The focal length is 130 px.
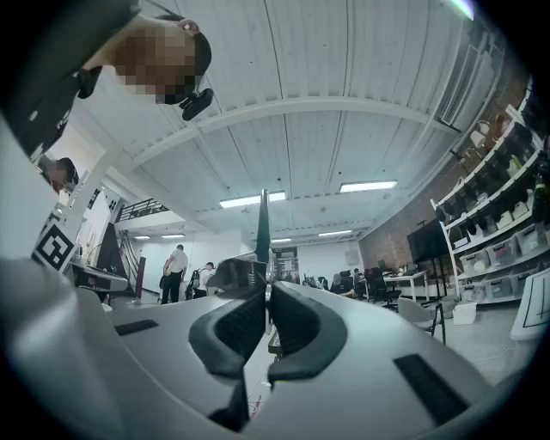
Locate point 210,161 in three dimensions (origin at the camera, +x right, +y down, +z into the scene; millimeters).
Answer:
(-1015, -893, 1864)

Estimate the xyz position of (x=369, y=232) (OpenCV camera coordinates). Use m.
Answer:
(3.800, 0.626, 4.447)

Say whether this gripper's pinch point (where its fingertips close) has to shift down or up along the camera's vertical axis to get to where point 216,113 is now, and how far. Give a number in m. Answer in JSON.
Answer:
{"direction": "up", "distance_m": 1.288}

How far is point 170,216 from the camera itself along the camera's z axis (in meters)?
3.299

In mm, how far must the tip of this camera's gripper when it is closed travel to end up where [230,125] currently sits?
1859

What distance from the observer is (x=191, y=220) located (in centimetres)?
314.3

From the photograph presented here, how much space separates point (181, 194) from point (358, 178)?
3.818 meters

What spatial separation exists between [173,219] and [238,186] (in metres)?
2.469

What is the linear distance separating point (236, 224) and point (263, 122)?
3.197m

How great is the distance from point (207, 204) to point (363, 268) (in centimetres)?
632.8

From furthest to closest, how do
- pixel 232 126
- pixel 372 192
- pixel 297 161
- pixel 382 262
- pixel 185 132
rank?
pixel 382 262
pixel 372 192
pixel 297 161
pixel 232 126
pixel 185 132

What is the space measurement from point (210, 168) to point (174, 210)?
5.192 ft

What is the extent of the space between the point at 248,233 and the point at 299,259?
8.128 feet

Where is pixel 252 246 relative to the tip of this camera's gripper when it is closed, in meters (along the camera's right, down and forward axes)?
(-0.846, 1.131, 4.975)

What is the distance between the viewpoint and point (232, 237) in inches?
162.06

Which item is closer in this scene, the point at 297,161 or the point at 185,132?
the point at 185,132

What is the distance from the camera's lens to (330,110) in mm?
1245

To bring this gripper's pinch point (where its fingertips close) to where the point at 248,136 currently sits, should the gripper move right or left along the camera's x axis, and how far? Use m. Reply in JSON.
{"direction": "left", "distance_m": 0.324}

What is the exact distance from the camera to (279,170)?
7.092ft

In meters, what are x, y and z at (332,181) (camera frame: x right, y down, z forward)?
(1.186, -0.709, 2.439)

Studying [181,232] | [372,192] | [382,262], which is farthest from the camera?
[181,232]

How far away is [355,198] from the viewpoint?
8.890 feet

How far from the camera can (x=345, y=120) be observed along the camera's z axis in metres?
1.342

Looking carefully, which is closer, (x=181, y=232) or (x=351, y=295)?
(x=351, y=295)

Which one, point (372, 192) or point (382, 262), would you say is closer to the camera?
point (372, 192)

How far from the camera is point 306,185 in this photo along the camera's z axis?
2528mm

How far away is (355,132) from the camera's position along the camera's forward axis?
148.0 centimetres
